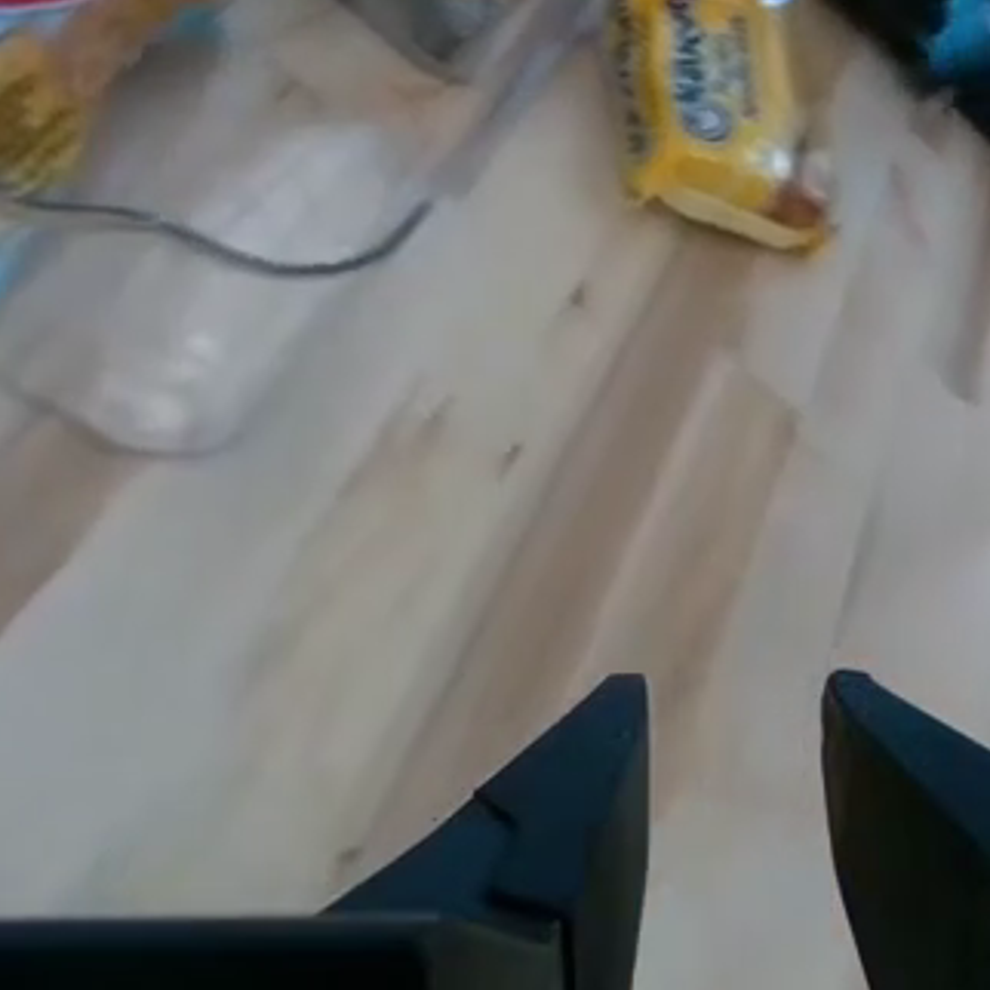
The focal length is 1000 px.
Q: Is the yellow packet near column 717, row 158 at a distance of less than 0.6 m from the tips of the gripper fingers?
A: Yes.
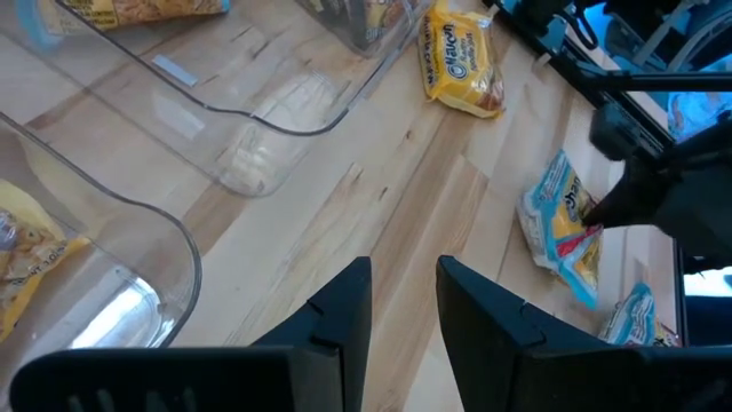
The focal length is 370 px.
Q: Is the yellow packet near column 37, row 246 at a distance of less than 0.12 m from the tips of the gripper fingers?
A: No.
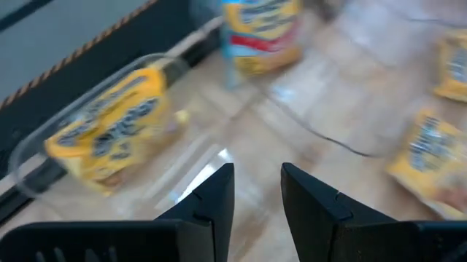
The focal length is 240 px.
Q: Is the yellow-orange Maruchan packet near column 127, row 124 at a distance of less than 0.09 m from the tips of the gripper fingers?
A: No.
